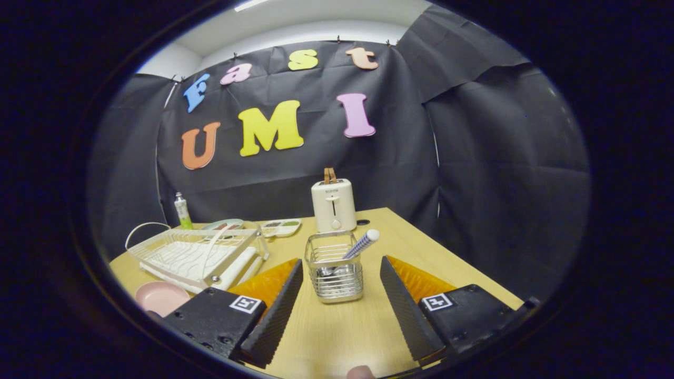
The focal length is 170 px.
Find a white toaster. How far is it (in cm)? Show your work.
Location: (330, 195)
Edge pixels: (314, 208), (354, 203)
Size in pixels = sqrt((354 - 314)^2 + (208 - 203)^2) = 40 px
Real size: about 11.9 cm
Distance from the camera = focal length * real size / size in pixels = 170 * 11.9 / 40 = 50.6 cm
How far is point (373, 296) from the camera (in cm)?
21.3
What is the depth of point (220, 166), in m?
0.729
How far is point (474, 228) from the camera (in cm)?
59.0
